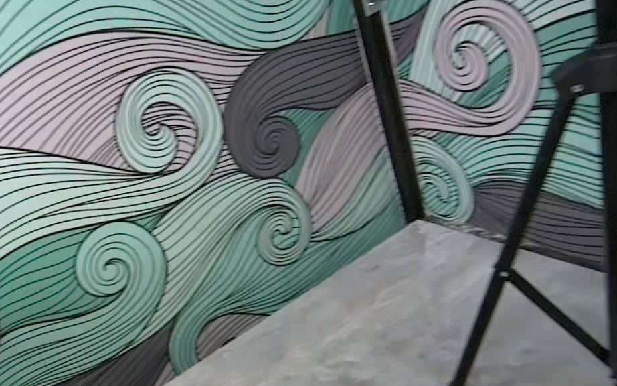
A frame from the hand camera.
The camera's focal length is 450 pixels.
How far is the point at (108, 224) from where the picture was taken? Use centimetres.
63.9 centimetres
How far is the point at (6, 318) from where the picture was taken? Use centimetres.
57.1 centimetres
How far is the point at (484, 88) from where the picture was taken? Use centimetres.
74.8 centimetres
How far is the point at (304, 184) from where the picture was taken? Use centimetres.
82.1 centimetres
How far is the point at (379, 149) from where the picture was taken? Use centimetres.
90.6 centimetres
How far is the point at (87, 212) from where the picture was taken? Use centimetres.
62.2 centimetres
